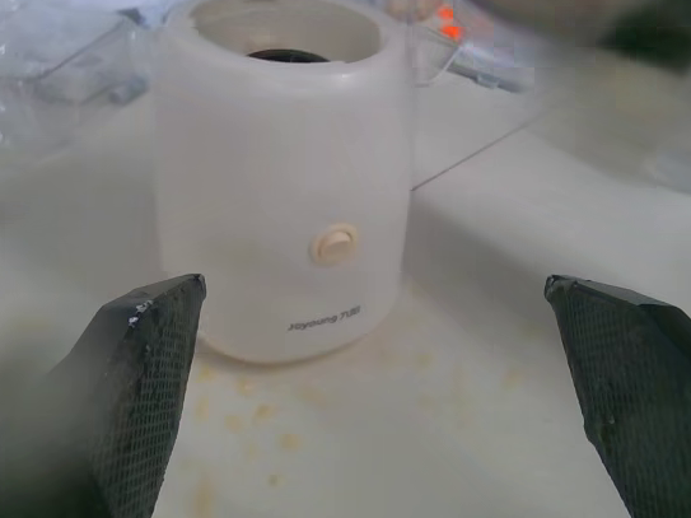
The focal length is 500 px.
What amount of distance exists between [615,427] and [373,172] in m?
0.143

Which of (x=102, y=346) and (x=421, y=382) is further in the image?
(x=421, y=382)

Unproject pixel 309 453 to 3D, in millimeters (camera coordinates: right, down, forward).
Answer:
(-16, 86, 220)

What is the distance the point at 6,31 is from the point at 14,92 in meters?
0.054

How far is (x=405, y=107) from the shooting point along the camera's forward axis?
0.685 feet

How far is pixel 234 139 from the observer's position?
18.3cm

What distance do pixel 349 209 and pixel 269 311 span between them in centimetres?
6.2

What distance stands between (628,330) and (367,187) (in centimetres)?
14.0

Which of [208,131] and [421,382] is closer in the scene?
[208,131]

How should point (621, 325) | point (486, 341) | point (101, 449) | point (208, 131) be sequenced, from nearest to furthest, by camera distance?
point (101, 449) < point (621, 325) < point (208, 131) < point (486, 341)

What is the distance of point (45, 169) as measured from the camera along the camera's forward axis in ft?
1.159

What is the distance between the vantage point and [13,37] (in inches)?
14.95

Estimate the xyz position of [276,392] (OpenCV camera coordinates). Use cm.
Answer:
(-3.4, 6.5, 24.2)

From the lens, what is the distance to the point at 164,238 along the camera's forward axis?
234 millimetres

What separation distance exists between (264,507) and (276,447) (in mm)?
27

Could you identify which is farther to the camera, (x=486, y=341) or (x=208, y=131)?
(x=486, y=341)

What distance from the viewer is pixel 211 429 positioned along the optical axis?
0.223 m

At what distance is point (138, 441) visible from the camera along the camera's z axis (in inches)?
2.58

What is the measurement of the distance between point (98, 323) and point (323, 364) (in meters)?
0.193

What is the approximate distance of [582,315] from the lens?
0.090 meters

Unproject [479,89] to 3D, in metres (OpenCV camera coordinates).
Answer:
(0.141, -0.180, 0.528)

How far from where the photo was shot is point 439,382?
25.4 cm

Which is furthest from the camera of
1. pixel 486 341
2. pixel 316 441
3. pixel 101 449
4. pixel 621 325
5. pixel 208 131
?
pixel 486 341
